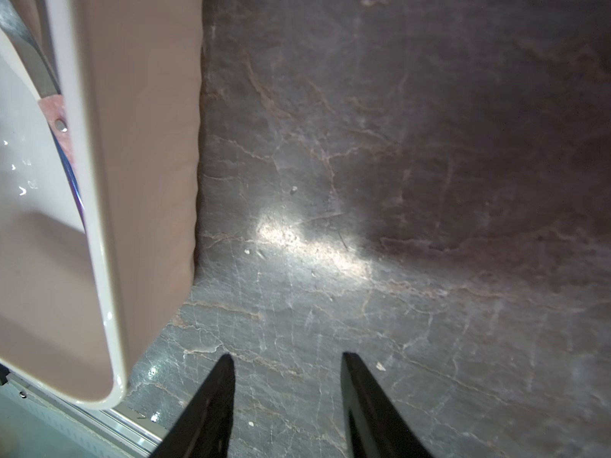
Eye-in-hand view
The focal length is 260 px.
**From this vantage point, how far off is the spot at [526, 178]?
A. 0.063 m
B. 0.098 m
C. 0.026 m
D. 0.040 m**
B.

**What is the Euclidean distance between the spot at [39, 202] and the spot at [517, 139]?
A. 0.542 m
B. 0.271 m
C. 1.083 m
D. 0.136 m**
B.

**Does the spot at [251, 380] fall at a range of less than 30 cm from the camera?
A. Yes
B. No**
A.

